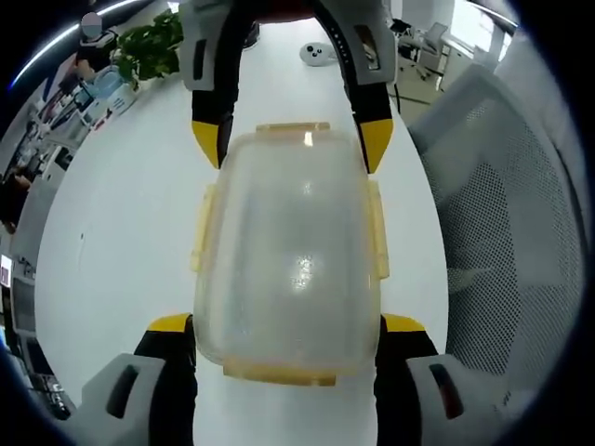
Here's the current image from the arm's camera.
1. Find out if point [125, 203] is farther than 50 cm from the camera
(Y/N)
N
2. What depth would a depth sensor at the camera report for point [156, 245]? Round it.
Point [156, 245] sits about 20 cm away.
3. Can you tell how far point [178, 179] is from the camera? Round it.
Depth: 23 cm.
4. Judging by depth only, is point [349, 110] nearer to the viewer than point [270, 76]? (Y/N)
Y
